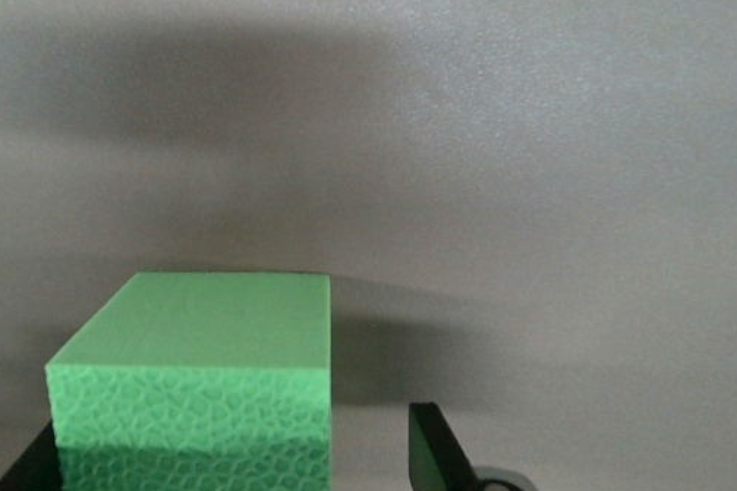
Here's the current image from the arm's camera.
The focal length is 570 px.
1. Estimate the distance from the camera to the green block at [200, 441]. Spell it out.
Twelve centimetres.
